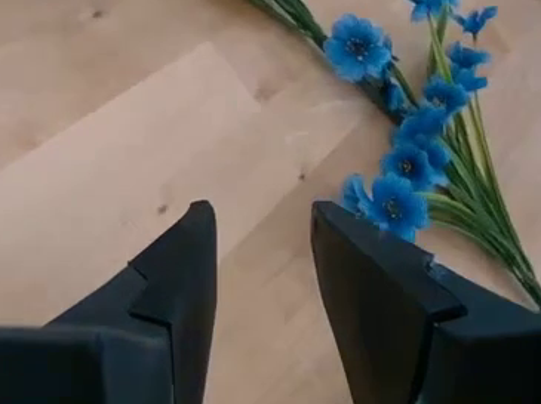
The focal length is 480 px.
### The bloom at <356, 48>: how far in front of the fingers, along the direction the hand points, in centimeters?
18.9 centimeters

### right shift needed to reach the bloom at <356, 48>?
Yes

